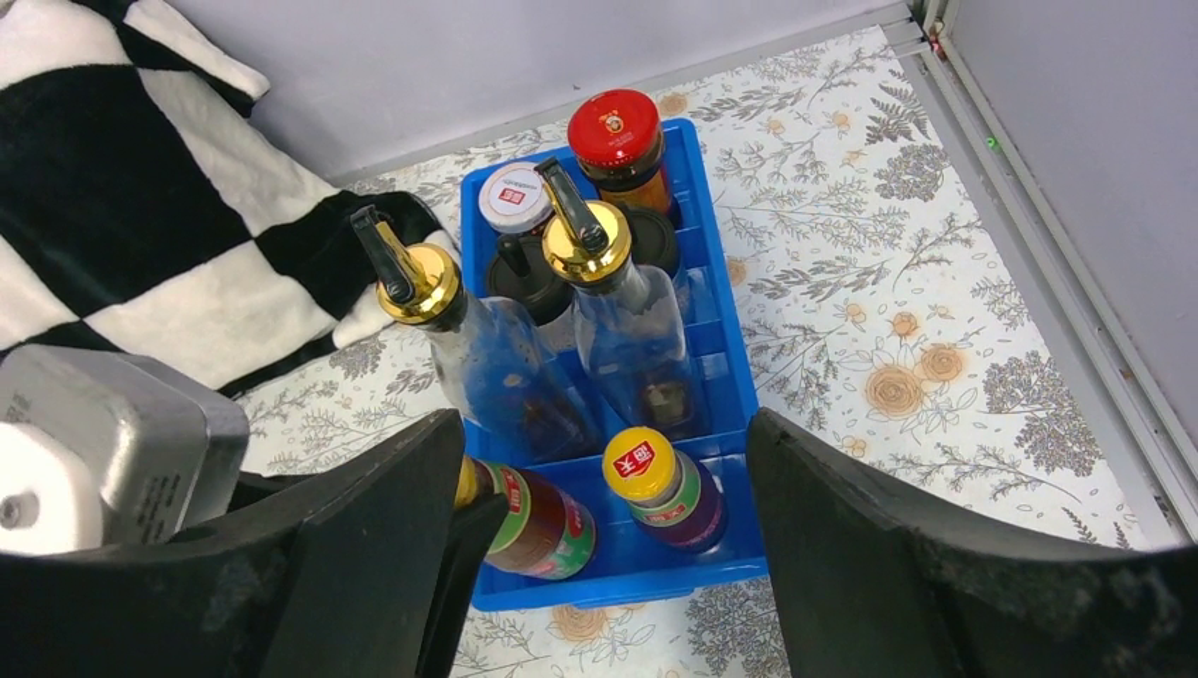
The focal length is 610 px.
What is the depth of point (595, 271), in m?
0.24
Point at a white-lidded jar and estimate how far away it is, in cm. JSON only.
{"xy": [513, 197], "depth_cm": 47.3}
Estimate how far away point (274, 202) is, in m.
0.56
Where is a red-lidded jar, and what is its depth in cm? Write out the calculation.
Location: (613, 133)
Edges: (584, 171), (664, 154)
Size in pixels = √((664 - 584)² + (171 - 154)²) = 82 px
Real size ≈ 5.9 cm
Distance = focal length · real size / size in pixels = 610 · 5.9 / 82 = 43.9 cm
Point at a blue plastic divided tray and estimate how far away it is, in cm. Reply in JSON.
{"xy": [609, 585], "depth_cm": 36.1}
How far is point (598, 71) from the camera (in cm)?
62.6
